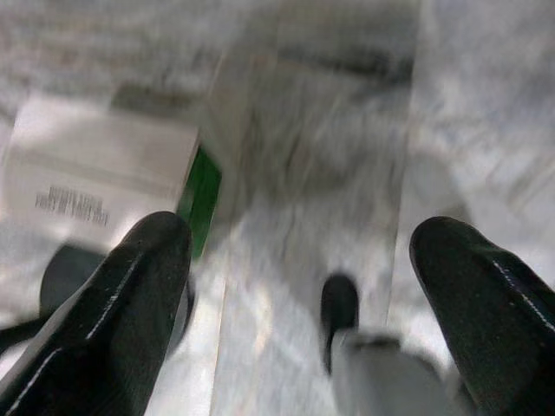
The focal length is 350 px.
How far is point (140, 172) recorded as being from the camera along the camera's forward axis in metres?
0.495

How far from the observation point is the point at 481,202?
657mm

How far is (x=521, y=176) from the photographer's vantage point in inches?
25.93

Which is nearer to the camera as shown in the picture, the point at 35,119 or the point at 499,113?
the point at 35,119

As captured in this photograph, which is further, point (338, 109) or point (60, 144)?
point (338, 109)

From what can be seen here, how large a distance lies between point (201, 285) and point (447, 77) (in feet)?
2.020

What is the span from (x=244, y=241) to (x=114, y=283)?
0.604 meters

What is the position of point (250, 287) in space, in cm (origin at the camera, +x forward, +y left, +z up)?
(65.9, 5.6, -15.0)

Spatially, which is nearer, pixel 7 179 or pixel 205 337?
pixel 7 179

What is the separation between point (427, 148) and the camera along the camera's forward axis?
0.665m

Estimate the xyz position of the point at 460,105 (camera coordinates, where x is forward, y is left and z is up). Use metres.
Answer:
(0.669, -0.346, 0.195)

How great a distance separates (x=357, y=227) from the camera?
0.659 meters

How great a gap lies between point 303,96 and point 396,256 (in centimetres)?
35.4

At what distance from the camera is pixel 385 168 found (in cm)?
66.5

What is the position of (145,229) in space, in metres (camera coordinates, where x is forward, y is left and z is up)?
(0.089, 0.034, -0.006)

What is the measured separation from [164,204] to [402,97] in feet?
1.588

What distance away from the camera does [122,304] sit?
62 mm

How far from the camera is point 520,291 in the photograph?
6.5 cm

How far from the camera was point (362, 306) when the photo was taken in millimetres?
650

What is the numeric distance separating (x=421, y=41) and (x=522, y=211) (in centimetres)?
37.8

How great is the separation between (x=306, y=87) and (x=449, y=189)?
1.101ft
